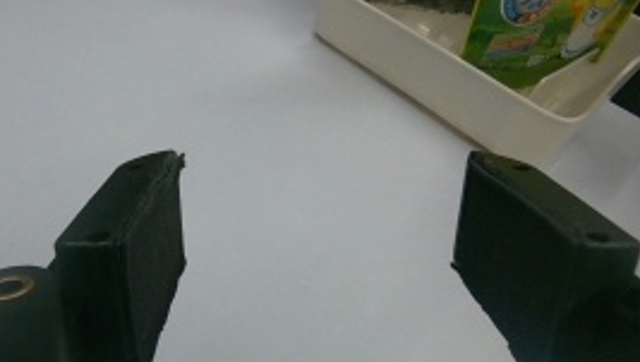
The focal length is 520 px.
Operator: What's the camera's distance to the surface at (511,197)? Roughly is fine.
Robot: 9 cm
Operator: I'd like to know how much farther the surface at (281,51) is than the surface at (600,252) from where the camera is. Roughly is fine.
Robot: 34 cm
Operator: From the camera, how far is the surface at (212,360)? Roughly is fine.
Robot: 20 cm
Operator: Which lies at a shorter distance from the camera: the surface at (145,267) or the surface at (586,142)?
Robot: the surface at (145,267)
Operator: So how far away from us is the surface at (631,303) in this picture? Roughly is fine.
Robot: 8 cm
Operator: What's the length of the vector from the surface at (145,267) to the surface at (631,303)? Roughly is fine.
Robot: 8 cm
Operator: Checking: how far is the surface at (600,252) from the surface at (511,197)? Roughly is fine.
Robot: 2 cm
